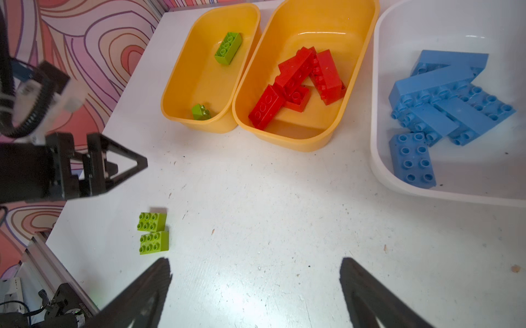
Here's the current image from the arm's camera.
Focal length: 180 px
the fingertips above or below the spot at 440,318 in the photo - Above.
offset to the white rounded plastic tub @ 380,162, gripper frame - 138 mm to the right / 1 mm up / 112 mm forward.
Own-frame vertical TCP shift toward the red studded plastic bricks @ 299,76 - Up.
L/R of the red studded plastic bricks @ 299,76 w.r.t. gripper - Right.
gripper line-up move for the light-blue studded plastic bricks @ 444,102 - 229 mm to the right / 50 mm up.
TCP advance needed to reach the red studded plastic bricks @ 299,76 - 254 mm.
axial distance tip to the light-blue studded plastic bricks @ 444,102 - 160 mm.
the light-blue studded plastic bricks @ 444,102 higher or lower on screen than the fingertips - Higher.
